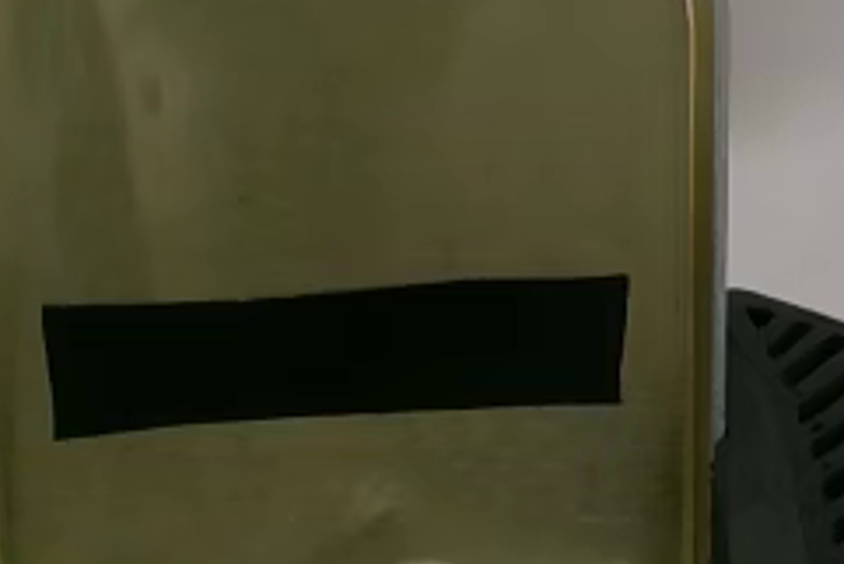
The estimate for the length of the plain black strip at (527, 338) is 0.04 m.
